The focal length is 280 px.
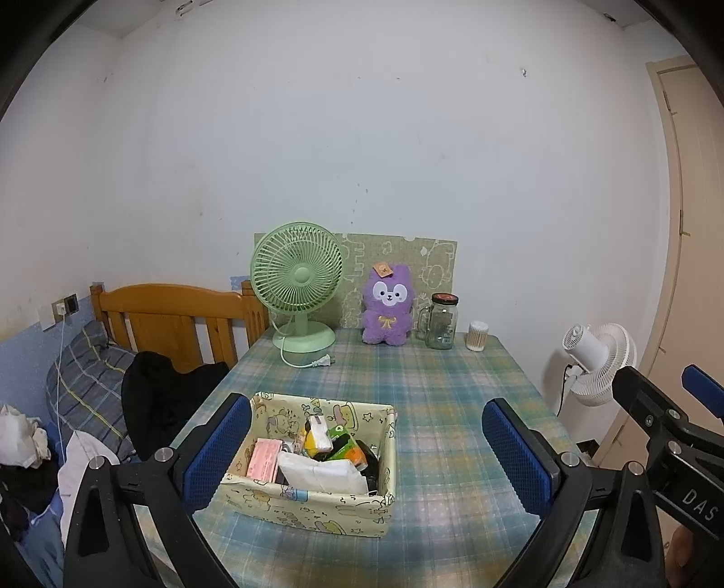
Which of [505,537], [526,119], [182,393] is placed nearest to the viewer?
[505,537]

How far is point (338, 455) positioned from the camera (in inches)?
12.16

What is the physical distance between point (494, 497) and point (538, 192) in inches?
32.05

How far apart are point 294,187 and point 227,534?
792 millimetres

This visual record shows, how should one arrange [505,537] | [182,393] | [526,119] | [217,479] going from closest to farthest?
[217,479], [505,537], [526,119], [182,393]

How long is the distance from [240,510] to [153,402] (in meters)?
0.635

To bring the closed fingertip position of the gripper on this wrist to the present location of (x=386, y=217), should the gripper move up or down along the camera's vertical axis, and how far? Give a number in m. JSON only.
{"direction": "up", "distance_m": 0.307}

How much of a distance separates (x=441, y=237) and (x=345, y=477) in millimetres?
676

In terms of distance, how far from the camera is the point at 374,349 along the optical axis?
72.3cm

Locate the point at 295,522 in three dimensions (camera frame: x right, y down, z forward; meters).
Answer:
(-0.079, 0.233, 0.246)

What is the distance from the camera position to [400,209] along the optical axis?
0.723 meters

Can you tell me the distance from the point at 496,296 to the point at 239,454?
790 millimetres

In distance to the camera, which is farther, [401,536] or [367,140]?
[367,140]

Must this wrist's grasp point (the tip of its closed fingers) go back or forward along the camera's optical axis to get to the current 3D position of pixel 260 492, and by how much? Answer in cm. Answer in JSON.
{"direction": "forward", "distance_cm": 9.3}

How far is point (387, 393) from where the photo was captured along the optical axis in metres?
0.543

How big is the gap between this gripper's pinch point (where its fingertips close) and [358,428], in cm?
26.3

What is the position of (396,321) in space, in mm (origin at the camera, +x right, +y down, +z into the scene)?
(81, 12, 724)

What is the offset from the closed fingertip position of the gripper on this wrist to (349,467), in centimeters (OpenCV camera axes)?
(-1.5, 10.9, 10.9)

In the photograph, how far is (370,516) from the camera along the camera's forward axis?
0.228 m

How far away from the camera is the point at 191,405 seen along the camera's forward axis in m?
0.764

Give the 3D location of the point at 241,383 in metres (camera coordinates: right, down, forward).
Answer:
(-0.264, 0.143, 0.544)

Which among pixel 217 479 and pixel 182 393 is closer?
pixel 217 479

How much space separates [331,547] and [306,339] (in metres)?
0.535

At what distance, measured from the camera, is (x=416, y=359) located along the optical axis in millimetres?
678

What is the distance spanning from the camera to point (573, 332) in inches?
27.09

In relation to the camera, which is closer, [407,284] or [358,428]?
[358,428]

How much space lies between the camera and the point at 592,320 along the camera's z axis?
800 mm
